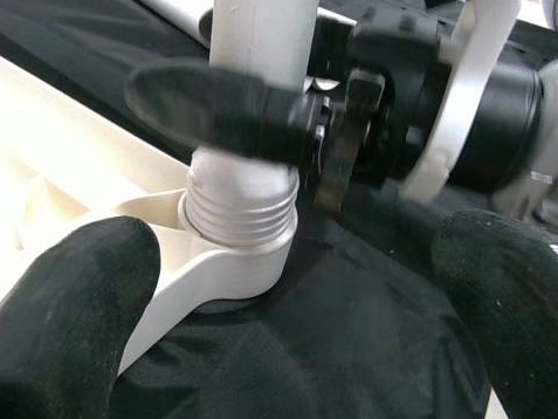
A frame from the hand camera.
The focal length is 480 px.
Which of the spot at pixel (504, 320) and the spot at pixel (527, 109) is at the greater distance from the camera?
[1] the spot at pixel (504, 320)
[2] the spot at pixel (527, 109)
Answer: 2
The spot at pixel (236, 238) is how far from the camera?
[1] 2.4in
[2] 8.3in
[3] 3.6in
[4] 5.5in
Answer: 2
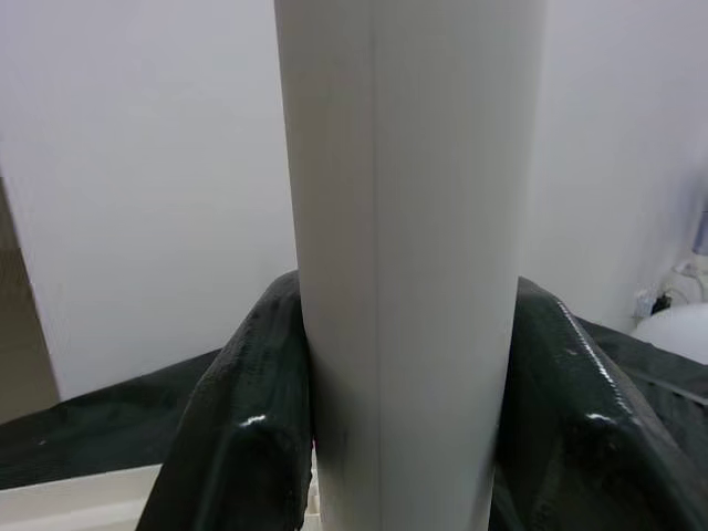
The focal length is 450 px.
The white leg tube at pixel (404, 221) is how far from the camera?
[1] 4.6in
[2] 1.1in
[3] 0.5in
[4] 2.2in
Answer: 4
